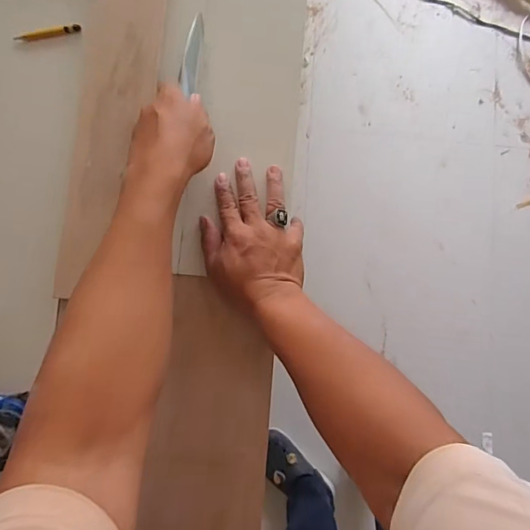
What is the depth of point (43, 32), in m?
0.489
